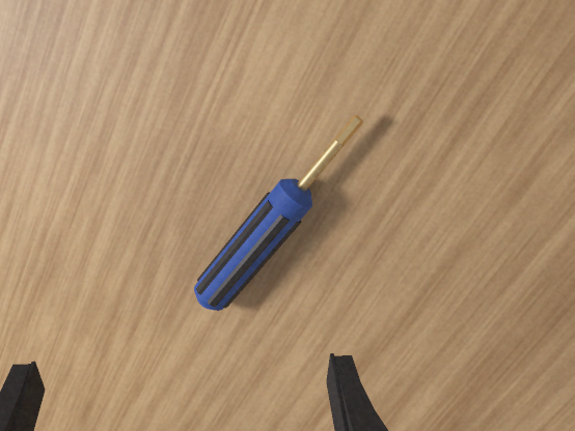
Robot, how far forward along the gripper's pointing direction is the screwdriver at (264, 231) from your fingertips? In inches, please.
3.3 inches.
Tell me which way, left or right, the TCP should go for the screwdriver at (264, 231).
Right.
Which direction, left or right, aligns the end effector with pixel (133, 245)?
Left.
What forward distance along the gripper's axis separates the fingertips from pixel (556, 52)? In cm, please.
8.9 centimeters.
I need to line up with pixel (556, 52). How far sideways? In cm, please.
Right 10.9 centimeters.
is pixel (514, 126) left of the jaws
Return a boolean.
False
